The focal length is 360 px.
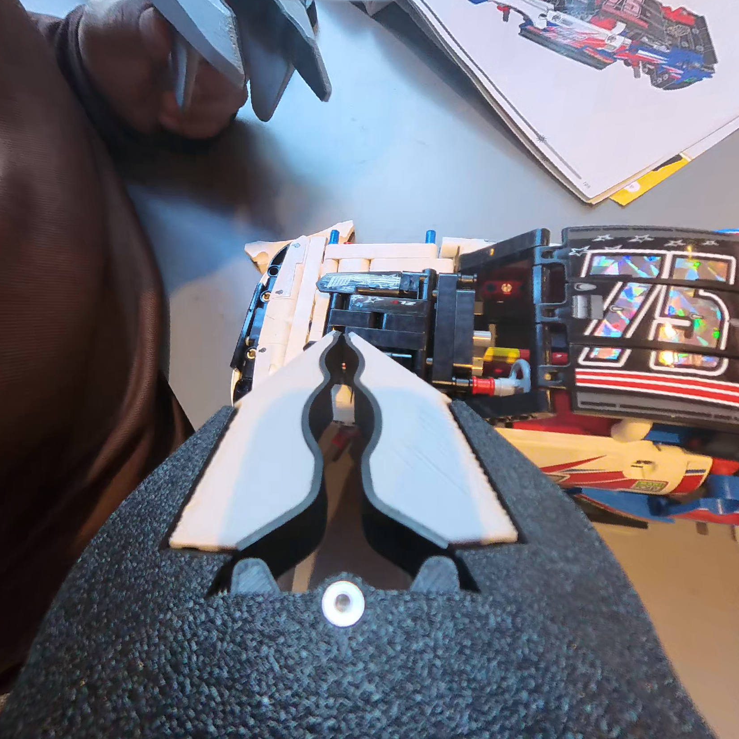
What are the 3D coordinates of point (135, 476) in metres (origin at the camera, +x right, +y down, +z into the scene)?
(-0.146, 0.067, 0.213)

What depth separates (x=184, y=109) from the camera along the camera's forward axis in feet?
0.639

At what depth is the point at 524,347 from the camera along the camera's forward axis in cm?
15.1

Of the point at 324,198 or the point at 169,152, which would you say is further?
the point at 169,152

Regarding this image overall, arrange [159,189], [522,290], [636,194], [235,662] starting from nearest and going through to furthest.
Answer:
[235,662]
[522,290]
[636,194]
[159,189]

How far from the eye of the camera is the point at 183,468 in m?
0.075

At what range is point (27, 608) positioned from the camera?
19.8 cm

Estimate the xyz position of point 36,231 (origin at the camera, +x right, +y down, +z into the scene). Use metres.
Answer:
(-0.157, -0.065, 0.160)

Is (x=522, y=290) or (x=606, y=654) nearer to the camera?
(x=606, y=654)

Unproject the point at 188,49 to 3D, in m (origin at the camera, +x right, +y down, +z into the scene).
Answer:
(-0.089, -0.155, 0.171)

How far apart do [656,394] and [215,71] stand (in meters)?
0.284

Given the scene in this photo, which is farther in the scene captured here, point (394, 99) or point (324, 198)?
point (394, 99)

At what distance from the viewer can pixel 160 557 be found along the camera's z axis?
58 mm

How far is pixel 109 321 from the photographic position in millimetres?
197

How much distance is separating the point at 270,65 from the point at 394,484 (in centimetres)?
24.5

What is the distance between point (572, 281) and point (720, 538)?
135 mm

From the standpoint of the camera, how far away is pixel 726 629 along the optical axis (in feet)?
0.508

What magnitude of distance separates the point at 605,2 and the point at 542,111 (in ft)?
0.374

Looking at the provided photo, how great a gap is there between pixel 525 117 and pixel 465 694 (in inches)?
11.70

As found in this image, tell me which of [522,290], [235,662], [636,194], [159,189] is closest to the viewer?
[235,662]

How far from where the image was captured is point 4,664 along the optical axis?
0.206 meters

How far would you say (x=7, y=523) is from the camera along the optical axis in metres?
0.170

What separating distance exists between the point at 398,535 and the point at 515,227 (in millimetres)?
214
